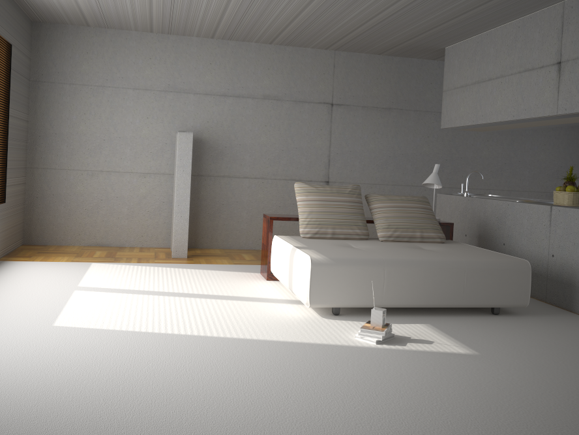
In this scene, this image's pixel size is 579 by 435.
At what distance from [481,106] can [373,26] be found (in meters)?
1.73

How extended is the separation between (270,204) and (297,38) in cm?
250

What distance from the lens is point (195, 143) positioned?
28.0 ft

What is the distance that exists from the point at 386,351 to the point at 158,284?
273 centimetres

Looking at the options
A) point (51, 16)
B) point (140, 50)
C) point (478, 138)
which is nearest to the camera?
point (51, 16)

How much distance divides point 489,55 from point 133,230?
545cm

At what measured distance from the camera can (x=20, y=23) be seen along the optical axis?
7.20m

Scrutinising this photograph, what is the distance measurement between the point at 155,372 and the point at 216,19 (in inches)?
203

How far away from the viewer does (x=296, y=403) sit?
3.17m

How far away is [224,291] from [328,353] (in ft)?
6.55

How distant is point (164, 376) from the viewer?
3442 millimetres

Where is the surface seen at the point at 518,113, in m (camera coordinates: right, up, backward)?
(2.64, 1.20, -6.66)

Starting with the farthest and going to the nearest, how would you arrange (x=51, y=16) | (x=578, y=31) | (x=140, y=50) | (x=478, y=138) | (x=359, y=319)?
(x=478, y=138), (x=140, y=50), (x=51, y=16), (x=578, y=31), (x=359, y=319)

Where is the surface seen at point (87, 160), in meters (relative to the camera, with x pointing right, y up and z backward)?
(-2.90, 0.82, -8.20)

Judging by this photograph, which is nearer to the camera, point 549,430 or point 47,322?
point 549,430

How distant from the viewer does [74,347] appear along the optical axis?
12.6ft

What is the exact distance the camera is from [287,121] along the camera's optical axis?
347 inches

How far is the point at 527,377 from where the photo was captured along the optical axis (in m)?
3.81

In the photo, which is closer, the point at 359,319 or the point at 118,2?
the point at 359,319

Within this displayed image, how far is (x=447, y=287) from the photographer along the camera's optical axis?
17.2ft

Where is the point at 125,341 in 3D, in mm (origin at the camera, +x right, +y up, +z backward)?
(-1140, -861, -4044)

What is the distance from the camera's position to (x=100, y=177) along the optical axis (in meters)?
8.27
